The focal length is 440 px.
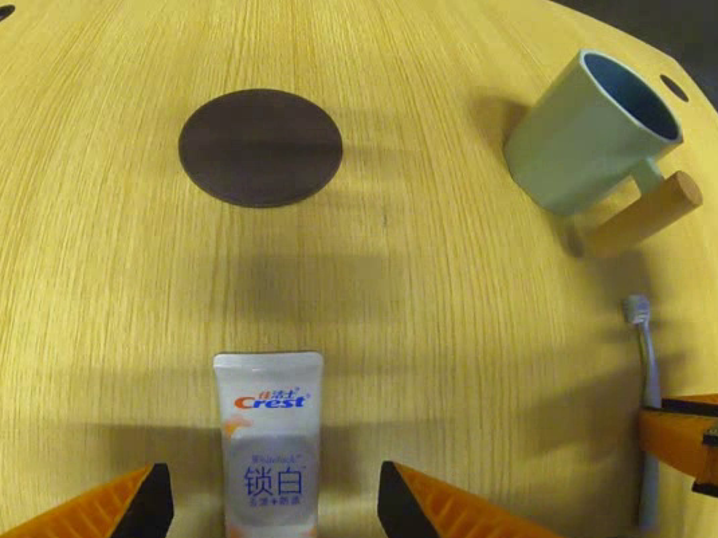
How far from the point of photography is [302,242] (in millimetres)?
218

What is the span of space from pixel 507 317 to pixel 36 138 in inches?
12.11

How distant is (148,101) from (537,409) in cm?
31.1

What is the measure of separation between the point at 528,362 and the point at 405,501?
133mm

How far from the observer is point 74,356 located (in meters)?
0.166

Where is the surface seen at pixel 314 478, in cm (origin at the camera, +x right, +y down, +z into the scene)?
(-1.5, 10.0, 16.1)

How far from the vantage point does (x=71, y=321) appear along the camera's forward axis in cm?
17.2

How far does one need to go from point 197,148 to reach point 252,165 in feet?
0.113

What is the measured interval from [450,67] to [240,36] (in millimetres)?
159

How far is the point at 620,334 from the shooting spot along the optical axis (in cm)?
24.8

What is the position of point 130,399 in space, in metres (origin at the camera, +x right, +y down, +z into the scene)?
(-0.102, 0.068, 0.167)

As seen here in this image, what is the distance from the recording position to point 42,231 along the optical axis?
7.20 inches

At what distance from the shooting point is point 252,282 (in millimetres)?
203

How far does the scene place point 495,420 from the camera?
8.25 inches

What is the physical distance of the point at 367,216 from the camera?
232 mm

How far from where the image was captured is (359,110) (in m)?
0.258

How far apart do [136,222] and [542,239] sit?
0.242m

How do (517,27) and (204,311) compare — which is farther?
(517,27)

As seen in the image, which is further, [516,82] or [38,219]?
[516,82]

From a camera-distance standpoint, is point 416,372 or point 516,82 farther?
point 516,82

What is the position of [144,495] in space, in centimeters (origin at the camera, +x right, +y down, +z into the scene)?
(-6.6, 8.4, 10.8)
